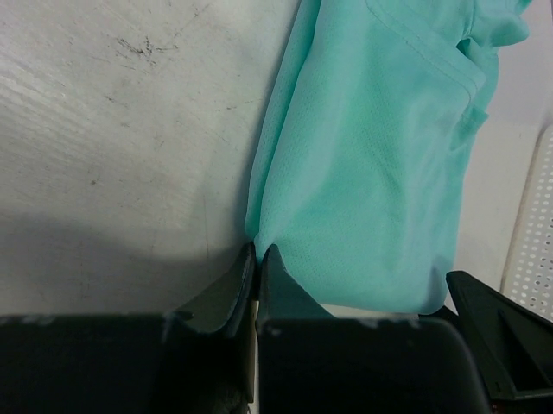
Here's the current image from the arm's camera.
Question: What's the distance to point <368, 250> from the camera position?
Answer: 8 inches

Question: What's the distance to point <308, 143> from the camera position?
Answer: 6 inches

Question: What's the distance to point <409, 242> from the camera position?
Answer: 9 inches

